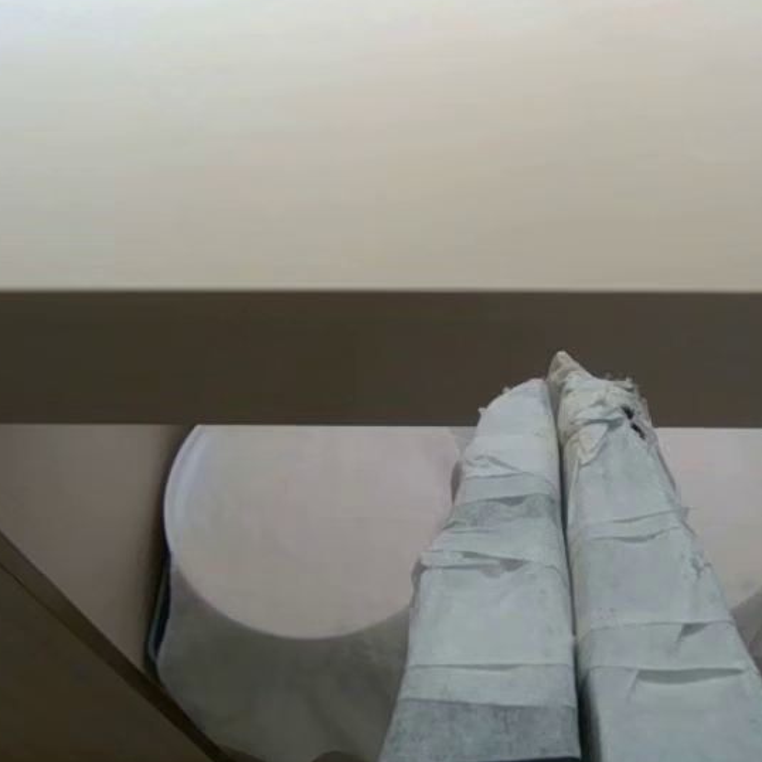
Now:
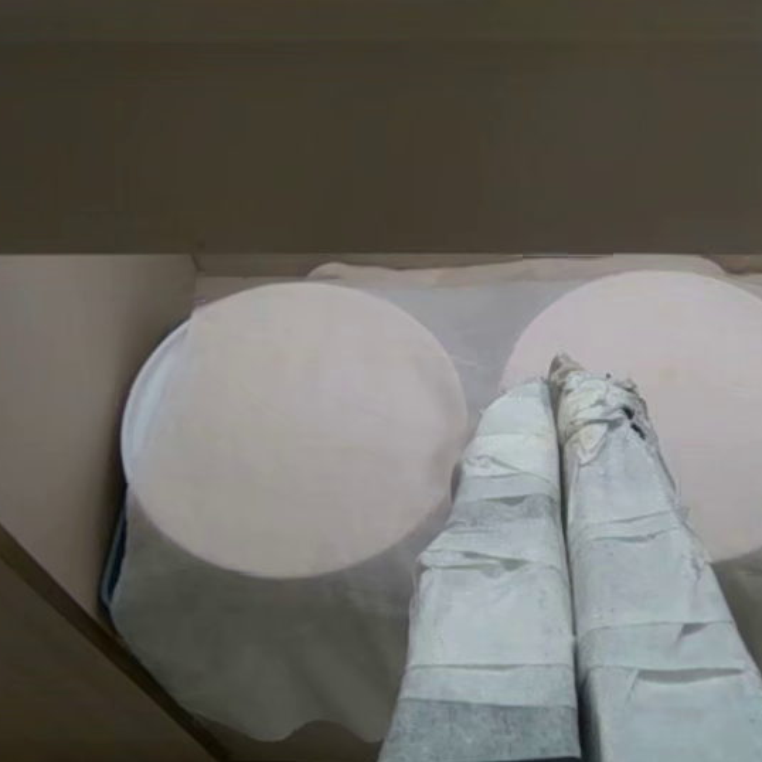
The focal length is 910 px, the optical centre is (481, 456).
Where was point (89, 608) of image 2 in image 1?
[137, 662]
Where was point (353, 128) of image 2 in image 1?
[388, 365]
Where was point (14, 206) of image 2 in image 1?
[125, 403]
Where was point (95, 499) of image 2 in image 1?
[143, 567]
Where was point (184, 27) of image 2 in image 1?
[270, 315]
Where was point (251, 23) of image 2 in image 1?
[318, 313]
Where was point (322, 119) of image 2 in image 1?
[365, 361]
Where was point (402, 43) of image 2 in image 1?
[427, 324]
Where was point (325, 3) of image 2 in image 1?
[372, 304]
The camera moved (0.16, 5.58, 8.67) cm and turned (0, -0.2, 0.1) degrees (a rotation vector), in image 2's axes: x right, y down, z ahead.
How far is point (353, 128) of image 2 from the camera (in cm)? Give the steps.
Same point in image 1: (388, 365)
Lens distortion: small
Without the rotation = (388, 365) rotated by (0, 0.2, -0.1) degrees = (391, 365)
Parallax in y = 365 − 128 = 237 px
Pixels from centre = 365 − 456 = -91 px
Depth = (focal length × move down − pixels from centre × move ahead) ÷ parallax = (910 × 5.58 − (-91) × 8.67) ÷ 237 = (5077.8 − (-788.97)) ÷ 237 = 5866.77 ÷ 237 = 24.8 cm
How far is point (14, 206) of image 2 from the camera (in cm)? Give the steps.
Same point in image 1: (125, 403)
Lens distortion: small
Without the rotation = (125, 403) rotated by (0, 0.2, -0.1) degrees = (129, 404)
Parallax in y = 404 − 206 = 198 px
Pixels from centre = 404 − 456 = -52 px
Depth = (focal length × move down − pixels from centre × move ahead) ÷ parallax = (910 × 5.58 − (-52) × 8.67) ÷ 198 = (5077.8 − (-450.84)) ÷ 198 = 5528.64 ÷ 198 = 27.9 cm
